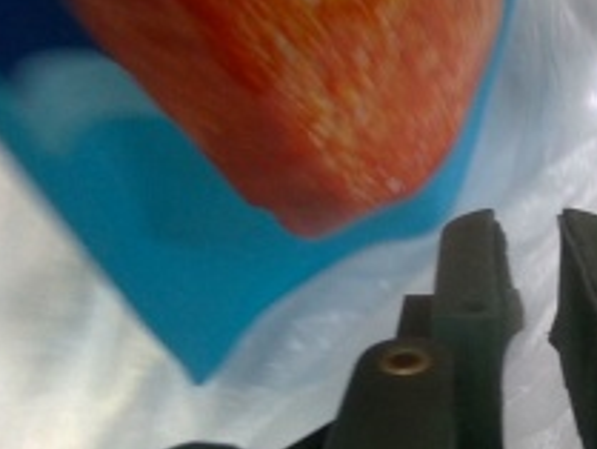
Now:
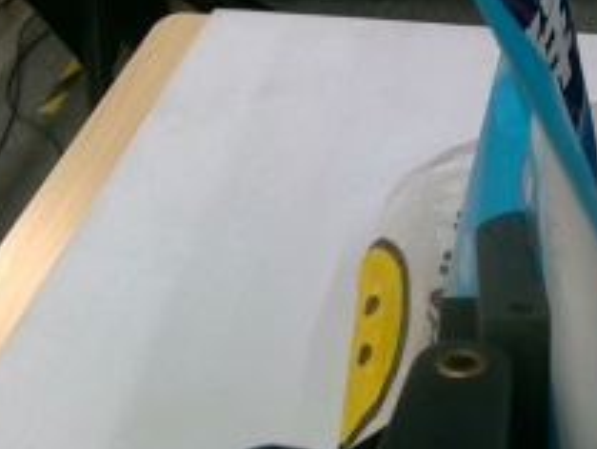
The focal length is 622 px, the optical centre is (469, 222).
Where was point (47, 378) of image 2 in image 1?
out of view
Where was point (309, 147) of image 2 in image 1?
out of view
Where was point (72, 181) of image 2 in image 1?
out of view
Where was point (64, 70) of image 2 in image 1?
out of view
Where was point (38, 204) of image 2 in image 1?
out of view
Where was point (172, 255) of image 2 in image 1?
out of view
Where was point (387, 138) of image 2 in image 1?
out of view
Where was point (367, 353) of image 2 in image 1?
out of view
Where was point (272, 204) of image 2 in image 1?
out of view
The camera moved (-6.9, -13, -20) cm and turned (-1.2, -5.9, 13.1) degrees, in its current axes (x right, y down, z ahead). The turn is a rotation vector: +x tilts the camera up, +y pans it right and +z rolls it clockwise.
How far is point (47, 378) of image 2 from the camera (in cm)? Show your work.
Match in image 1: out of view, so can't triangulate
Estimated depth ≈ 41.3 cm
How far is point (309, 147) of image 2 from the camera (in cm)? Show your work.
Match in image 1: out of view, so can't triangulate
Estimated depth ≈ 50.0 cm
